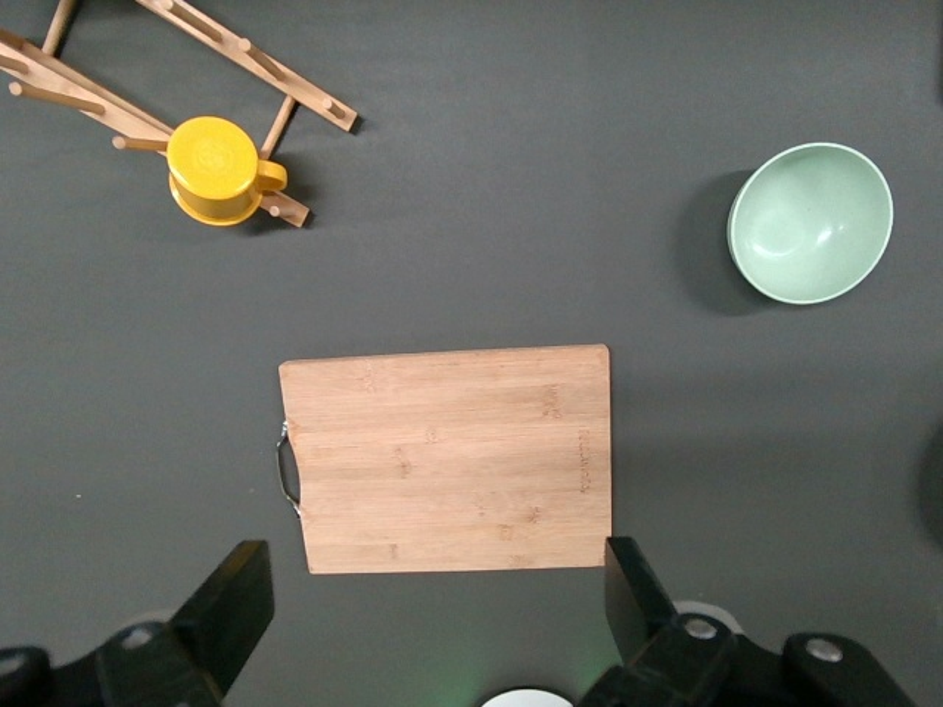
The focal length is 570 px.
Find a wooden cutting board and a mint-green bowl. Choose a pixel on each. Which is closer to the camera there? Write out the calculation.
Wooden cutting board: at (460, 460), depth ≈ 59.3 cm
Mint-green bowl: at (811, 221), depth ≈ 52.5 cm
Comparison: 52.5 < 59.3
Closer to the camera: mint-green bowl
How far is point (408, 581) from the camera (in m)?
0.64
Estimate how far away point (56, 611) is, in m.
0.67
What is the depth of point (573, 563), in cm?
61.2
